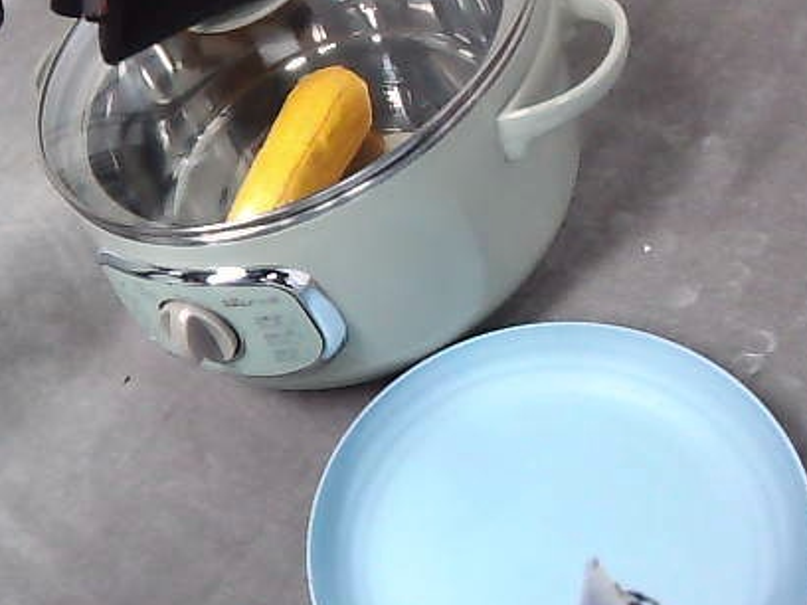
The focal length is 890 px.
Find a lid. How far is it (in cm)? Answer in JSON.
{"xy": [151, 139], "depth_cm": 48.3}
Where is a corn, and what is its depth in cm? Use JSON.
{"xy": [321, 125], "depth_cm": 44.5}
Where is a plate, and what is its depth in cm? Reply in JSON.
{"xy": [533, 451], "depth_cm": 40.4}
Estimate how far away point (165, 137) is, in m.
0.491
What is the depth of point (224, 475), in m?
0.467
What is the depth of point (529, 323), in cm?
44.4
